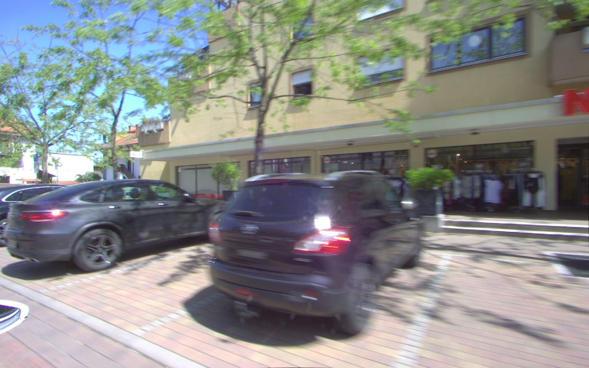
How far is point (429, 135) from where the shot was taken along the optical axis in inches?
416

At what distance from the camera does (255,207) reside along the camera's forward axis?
342cm

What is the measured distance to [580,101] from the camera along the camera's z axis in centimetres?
744

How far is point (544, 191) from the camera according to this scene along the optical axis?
8.78 metres

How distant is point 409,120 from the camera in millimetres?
8651

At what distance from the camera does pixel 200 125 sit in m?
18.5

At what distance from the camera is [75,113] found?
15481 mm

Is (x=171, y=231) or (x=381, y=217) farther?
(x=171, y=231)

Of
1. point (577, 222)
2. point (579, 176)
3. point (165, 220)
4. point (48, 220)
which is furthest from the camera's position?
point (579, 176)

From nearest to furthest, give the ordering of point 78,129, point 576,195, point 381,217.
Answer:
point 381,217 → point 576,195 → point 78,129

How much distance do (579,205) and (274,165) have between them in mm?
12613

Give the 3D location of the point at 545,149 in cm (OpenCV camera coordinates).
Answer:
(799, -123, 962)

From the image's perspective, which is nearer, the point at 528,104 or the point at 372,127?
the point at 528,104

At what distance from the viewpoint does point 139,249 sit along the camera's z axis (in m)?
7.08

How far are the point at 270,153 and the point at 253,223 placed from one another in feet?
42.5

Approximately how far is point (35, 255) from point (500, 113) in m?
11.0

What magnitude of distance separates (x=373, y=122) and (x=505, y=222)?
623cm

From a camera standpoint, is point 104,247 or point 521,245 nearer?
point 104,247

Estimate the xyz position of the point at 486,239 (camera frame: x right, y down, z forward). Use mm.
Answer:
(4631, 1171, 7298)

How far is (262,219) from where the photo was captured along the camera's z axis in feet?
9.48

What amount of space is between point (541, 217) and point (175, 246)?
394 inches

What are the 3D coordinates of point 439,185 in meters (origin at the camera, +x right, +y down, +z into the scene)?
(3.91, -0.12, 8.12)

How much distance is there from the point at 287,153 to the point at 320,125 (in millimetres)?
2135
